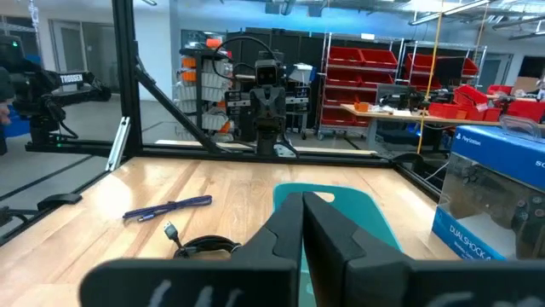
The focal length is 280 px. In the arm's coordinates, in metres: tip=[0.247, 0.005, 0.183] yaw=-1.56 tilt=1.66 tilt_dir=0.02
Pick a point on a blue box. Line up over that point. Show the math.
Blue box: pixel (489, 222)
Where the gripper would land: below the image
Gap right in the image ≈ 0.289 m
Gap up in the image ≈ 0.236 m
Image right, in the arm's axes = (cos(yaw), sin(yaw)) = (cos(-1.56), sin(-1.56)) = (0.011, -1.000)
Image up, in the arm's axes = (-sin(yaw), cos(yaw)) = (1.000, 0.011)
Move = gap right × image right + gap up × image up = 0.289 × (0.011, -1.000) + 0.236 × (1.000, 0.011) = (0.239, -0.286) m
Goal = tip + move = (0.247, 0.005) + (0.239, -0.286) = (0.486, -0.281) m
Length of the move = √(0.239² + (-0.286)²) = 0.373 m
Lined up before the move (within 0.02 m)? 0.373 ≥ 0.02, so no
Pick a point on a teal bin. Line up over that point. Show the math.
Teal bin: pixel (354, 204)
Where the gripper would land: below the image
Gap right in the image ≈ 0.117 m
Gap up in the image ≈ 0.281 m
Image right, in the arm's axes = (cos(yaw), sin(yaw)) = (cos(-1.56), sin(-1.56)) = (0.011, -1.000)
Image up, in the arm's axes = (-sin(yaw), cos(yaw)) = (1.000, 0.011)
Move = gap right × image right + gap up × image up = 0.117 × (0.011, -1.000) + 0.281 × (1.000, 0.011) = (0.282, -0.114) m
Goal = tip + move = (0.247, 0.005) + (0.282, -0.114) = (0.529, -0.109) m
Length of the move = √(0.282² + (-0.114)²) = 0.304 m
Lined up before the move (within 0.02 m)? 0.304 ≥ 0.02, so no
